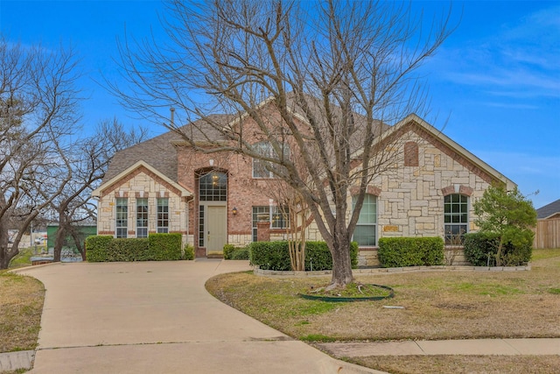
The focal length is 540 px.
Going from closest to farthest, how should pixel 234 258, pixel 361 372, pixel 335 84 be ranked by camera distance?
1. pixel 361 372
2. pixel 335 84
3. pixel 234 258

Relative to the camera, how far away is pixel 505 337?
7.73 metres

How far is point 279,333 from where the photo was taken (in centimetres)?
815

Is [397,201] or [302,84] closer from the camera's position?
[302,84]

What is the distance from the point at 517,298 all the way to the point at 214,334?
259 inches

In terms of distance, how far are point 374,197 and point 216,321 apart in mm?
10439

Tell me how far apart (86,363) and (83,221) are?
1064 inches

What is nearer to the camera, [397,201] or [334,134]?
[334,134]

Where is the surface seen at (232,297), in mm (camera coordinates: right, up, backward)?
(-1046, -2419, -11938)

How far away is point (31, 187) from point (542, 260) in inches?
877

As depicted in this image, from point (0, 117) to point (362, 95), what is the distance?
724 inches

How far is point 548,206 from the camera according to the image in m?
40.2

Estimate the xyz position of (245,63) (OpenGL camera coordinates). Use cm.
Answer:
(-65, 232, -1021)

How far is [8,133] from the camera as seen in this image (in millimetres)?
22969

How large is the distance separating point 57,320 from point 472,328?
6.75m

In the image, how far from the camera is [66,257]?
3406cm

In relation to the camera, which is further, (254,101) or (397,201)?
(397,201)

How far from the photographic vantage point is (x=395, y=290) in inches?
479

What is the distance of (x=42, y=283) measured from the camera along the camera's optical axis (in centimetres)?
1445

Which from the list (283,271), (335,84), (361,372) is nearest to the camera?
(361,372)

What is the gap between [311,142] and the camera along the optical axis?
14.3m

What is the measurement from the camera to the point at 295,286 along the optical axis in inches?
506

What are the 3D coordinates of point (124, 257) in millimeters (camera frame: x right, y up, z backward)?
(-6303, -2841, -22078)
